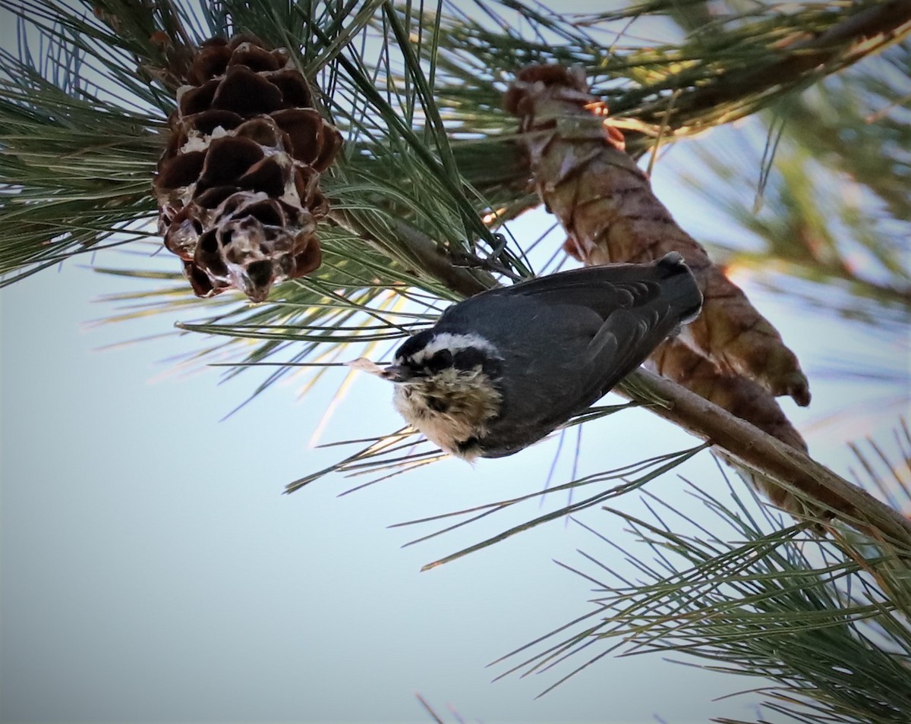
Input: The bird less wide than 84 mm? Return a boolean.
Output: True
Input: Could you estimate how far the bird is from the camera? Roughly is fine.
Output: ~399 mm
